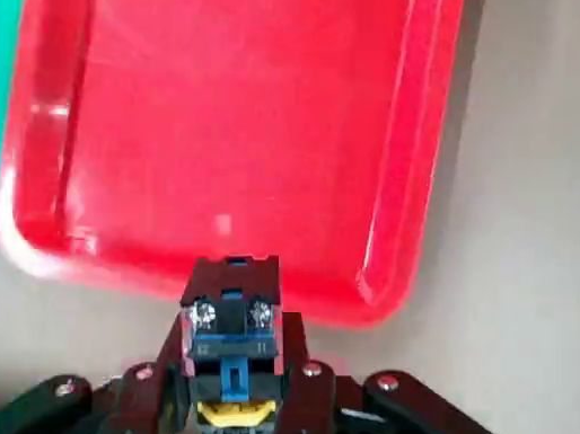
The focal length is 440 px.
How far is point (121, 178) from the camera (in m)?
0.295
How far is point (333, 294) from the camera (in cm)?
27.5
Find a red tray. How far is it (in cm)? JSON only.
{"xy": [234, 69], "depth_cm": 29.1}
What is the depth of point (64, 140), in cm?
29.3
